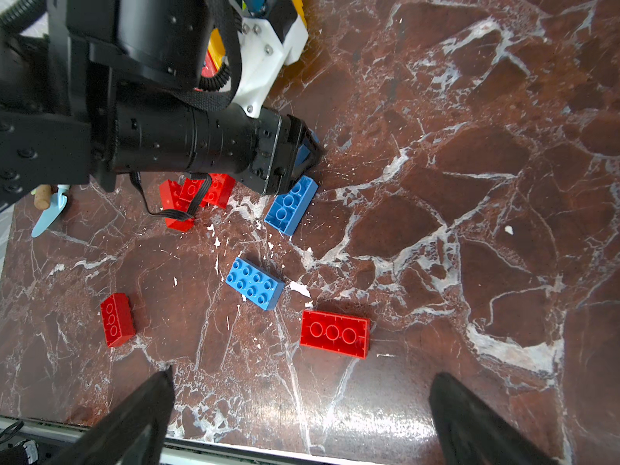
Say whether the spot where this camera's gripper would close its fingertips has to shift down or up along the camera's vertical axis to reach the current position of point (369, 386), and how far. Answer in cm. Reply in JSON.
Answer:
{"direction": "down", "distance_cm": 8.5}

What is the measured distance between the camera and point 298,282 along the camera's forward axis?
0.296 metres

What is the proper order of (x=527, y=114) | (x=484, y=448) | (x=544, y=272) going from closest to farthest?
(x=484, y=448)
(x=544, y=272)
(x=527, y=114)

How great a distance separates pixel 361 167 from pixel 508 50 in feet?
0.560

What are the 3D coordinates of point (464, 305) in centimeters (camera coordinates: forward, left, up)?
(23.7, -13.6, -6.0)

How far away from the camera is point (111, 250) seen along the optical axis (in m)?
0.422

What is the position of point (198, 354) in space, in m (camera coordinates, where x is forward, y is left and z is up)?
(0.324, 0.141, -0.144)

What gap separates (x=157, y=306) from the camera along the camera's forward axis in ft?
1.189

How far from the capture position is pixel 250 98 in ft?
0.711

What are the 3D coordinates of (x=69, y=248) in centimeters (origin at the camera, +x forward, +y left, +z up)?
(46.4, 44.6, -2.8)

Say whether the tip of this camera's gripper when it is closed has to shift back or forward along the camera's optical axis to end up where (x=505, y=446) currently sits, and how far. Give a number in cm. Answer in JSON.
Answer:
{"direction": "back", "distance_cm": 3.1}

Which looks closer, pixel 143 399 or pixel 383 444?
pixel 143 399

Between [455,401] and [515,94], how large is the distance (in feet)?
0.933

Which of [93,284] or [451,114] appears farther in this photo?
[93,284]

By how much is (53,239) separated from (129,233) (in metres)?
0.223

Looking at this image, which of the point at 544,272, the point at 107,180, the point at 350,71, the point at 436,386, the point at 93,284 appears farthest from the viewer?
the point at 93,284

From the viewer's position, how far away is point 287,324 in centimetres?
29.1

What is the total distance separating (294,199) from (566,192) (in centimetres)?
24.0

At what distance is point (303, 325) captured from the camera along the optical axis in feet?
0.860

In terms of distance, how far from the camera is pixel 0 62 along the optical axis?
112 millimetres

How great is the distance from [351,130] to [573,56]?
201 mm

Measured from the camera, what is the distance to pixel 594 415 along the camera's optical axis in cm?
19.7

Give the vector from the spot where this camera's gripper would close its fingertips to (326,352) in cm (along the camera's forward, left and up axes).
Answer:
(17.5, -2.1, -6.4)

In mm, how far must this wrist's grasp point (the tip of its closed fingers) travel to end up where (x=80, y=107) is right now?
162

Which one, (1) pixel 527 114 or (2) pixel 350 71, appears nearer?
(1) pixel 527 114

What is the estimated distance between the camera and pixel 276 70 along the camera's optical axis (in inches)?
8.63

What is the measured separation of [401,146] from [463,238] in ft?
0.352
